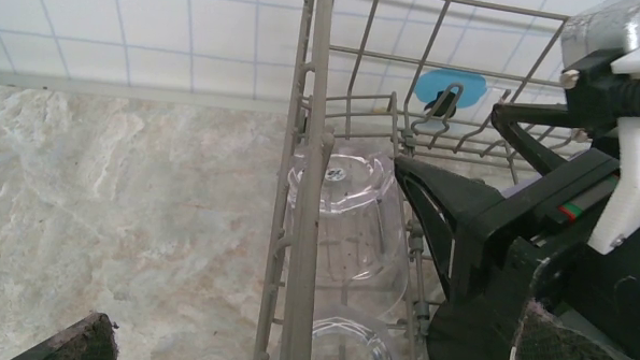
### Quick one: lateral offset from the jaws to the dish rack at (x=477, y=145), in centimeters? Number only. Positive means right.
18.9

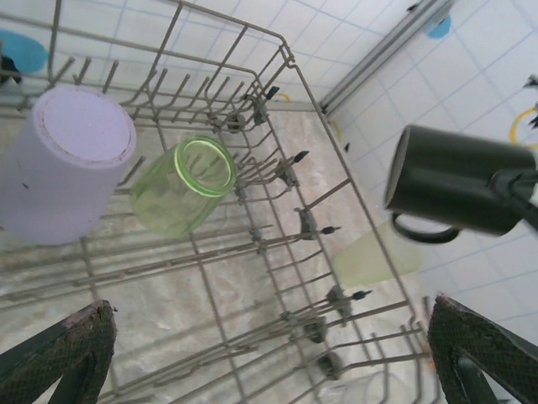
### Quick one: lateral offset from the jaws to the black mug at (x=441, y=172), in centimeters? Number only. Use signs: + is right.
13.4

